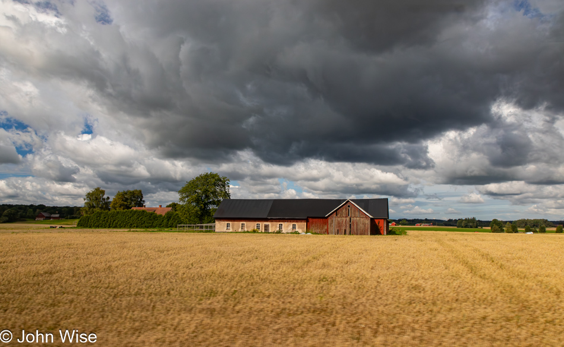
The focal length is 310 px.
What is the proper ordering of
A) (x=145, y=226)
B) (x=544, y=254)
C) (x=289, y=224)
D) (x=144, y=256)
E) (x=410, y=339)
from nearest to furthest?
(x=410, y=339), (x=144, y=256), (x=544, y=254), (x=289, y=224), (x=145, y=226)

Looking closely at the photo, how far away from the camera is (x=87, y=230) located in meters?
61.8

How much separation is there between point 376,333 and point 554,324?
5917 millimetres

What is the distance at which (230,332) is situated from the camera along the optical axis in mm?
8516

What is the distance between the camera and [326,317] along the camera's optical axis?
9.92 meters

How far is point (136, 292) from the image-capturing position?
1280 centimetres

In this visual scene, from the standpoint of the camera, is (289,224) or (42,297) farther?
(289,224)

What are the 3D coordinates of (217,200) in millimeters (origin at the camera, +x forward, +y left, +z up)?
(74188, 15186, -6368)

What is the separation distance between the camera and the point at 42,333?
8.25 metres

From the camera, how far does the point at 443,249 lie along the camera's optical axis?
31.5 meters

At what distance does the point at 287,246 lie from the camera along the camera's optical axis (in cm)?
3089

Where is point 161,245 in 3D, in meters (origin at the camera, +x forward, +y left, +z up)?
(31.77, 12.14, -7.28)

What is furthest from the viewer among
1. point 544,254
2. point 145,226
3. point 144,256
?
point 145,226

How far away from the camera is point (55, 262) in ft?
65.4

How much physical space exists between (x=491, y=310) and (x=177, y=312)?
10.7m

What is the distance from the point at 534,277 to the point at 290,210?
4521cm

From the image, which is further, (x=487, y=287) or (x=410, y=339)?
(x=487, y=287)

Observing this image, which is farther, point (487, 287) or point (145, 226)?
point (145, 226)

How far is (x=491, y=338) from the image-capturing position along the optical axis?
27.3 feet

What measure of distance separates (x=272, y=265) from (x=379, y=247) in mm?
15508

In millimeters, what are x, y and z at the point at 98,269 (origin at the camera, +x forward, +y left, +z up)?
(17750, 10331, -5408)

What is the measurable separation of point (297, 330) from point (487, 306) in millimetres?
7616

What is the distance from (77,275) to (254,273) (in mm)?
8891
